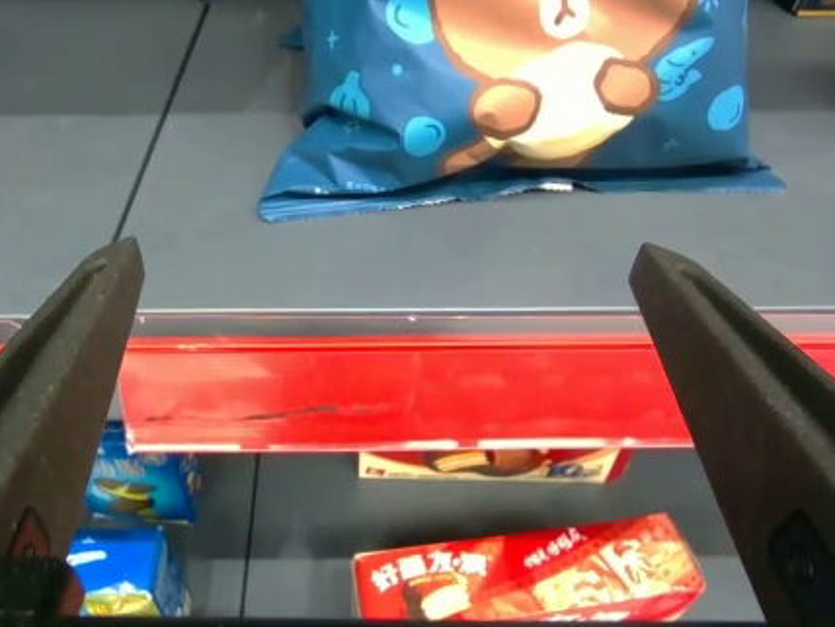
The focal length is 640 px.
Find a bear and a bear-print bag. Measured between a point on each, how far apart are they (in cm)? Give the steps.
Bear: at (564, 4), depth ≈ 21.3 cm
Bear-print bag: at (525, 53), depth ≈ 22.0 cm
Offset across the image ≈ 1.8 cm
Depth offset = 22.0 - 21.3 = 0.7 cm
Straight-line distance = √(offset across the image² + depth offset²) = √(1.8² + 0.7²) = 1.9 cm
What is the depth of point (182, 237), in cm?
23.9
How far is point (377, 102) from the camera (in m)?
0.227
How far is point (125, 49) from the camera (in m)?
0.358
